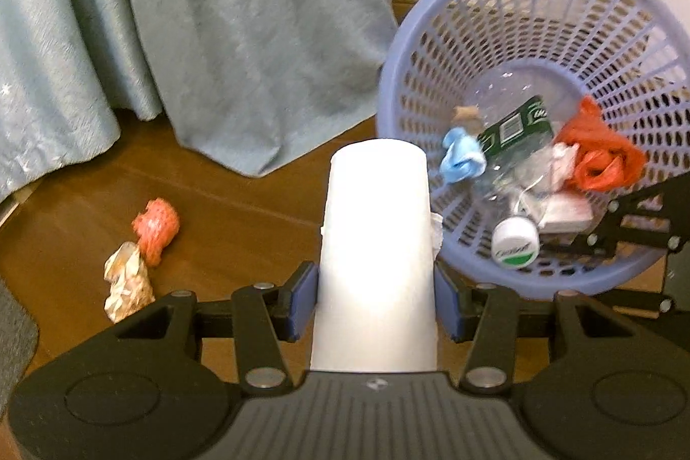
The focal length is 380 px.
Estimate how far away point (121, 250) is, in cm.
29.7
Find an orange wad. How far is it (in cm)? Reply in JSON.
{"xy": [156, 229], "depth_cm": 35.0}
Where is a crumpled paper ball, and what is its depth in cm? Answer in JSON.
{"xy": [126, 279], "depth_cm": 29.2}
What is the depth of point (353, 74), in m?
0.484
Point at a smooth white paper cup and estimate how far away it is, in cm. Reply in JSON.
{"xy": [376, 257], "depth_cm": 12.7}
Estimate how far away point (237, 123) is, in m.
0.446
